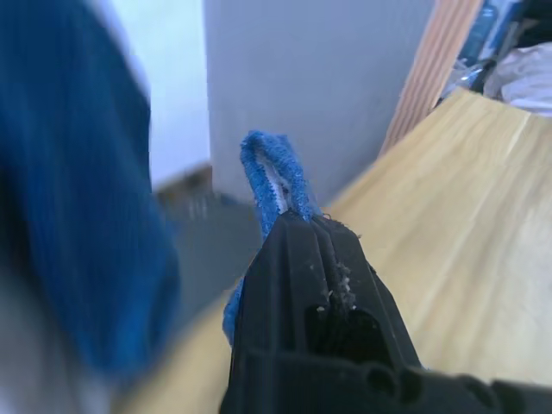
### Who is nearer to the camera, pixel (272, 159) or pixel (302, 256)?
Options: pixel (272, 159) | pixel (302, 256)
pixel (302, 256)

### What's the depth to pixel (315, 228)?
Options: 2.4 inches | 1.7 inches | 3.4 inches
3.4 inches

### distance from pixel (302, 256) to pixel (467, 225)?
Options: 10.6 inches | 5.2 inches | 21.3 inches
10.6 inches

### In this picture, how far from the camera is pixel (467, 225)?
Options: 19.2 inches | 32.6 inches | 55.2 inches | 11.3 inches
11.3 inches

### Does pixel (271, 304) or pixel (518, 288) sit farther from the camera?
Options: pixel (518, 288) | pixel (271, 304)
pixel (518, 288)

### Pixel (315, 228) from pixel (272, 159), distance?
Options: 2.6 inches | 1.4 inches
1.4 inches

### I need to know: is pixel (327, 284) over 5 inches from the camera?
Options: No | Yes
No

